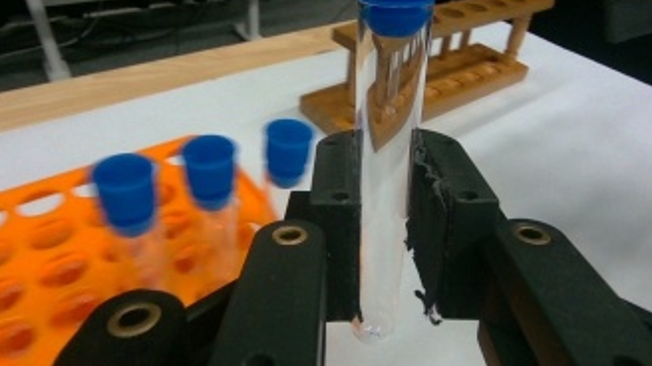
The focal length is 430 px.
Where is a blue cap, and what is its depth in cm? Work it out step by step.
Location: (287, 130)
Edges: (285, 188), (290, 120)
Apparent size = √((290 − 285)² + (188 − 120)²) = 68 px
Physical size ≈ 2.2 cm
Depth = focal length × physical size / apparent size = 430 × 2.2 / 68 = 13.9 cm
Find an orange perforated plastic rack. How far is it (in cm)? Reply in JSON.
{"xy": [26, 263], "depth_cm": 17.0}
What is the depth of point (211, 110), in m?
0.353
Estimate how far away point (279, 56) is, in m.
0.484
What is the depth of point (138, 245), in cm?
12.5
